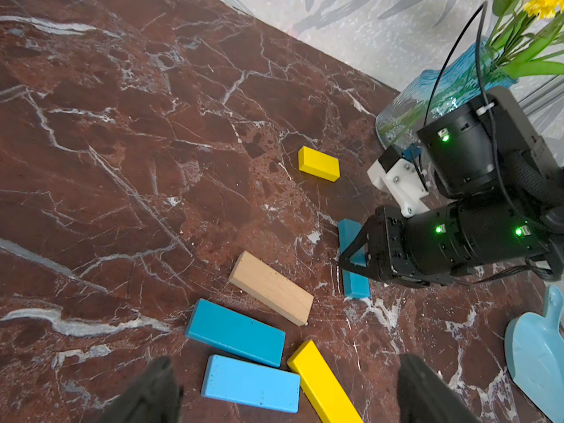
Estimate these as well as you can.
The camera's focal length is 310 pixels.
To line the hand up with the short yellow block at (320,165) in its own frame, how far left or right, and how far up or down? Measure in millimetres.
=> 50 millimeters to the right / 75 millimeters down
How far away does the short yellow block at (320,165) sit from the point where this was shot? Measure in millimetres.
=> 436 millimeters
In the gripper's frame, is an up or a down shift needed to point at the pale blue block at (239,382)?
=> down
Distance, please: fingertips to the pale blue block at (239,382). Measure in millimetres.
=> 201 millimeters
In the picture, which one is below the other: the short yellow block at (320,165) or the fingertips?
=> the fingertips
